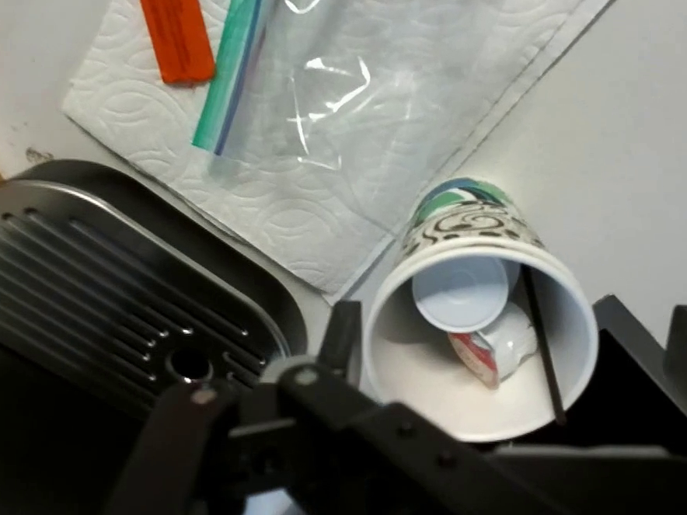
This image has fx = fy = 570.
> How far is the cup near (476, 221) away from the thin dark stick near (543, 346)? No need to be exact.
6 centimetres
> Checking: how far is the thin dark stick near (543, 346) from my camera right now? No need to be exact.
23 centimetres
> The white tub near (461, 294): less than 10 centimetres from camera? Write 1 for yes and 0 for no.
0
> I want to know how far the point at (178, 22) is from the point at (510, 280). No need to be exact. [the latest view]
20 centimetres
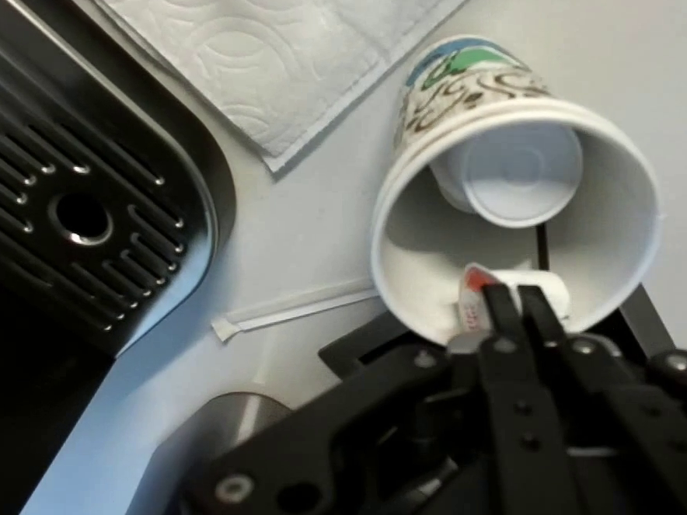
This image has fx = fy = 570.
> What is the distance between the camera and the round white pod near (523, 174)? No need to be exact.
17 centimetres
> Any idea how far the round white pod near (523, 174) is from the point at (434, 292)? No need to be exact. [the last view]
5 centimetres
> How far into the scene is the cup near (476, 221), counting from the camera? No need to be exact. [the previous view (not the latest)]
22 centimetres
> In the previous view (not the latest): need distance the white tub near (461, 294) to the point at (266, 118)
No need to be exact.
15 centimetres
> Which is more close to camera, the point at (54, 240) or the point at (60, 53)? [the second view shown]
The point at (60, 53)
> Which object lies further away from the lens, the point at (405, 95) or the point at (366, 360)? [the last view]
The point at (366, 360)
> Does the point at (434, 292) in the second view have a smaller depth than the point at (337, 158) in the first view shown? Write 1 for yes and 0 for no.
1
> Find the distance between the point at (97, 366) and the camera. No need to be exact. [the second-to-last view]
34 centimetres
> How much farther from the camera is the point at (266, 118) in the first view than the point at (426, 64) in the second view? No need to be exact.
7 centimetres
